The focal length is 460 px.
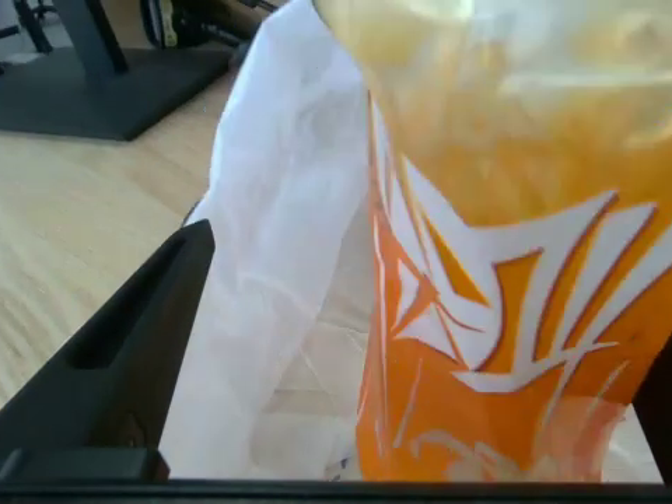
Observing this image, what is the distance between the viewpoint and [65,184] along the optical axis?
0.322m

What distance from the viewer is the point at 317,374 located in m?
0.180

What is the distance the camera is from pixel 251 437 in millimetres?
165

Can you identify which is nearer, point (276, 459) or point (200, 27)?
point (276, 459)

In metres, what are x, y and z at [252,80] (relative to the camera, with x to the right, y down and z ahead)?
(-0.026, -0.054, 0.148)

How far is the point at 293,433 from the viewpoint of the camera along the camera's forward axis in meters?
0.165

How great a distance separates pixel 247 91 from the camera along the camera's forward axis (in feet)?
0.485

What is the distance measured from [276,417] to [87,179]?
0.786ft

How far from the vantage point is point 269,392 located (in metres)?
0.173

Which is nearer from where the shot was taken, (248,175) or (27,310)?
(248,175)

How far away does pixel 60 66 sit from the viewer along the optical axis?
47.4 centimetres

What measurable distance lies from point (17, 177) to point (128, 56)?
0.212 metres

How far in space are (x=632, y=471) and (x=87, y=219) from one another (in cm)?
30.0

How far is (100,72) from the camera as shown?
0.454 meters

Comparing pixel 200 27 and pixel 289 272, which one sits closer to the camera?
pixel 289 272

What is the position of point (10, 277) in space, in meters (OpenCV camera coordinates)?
(-0.171, 0.014, 0.252)

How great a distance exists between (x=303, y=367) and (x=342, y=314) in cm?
2.8

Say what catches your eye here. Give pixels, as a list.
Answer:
- orange bottle (545, 280)
- white bag (277, 252)
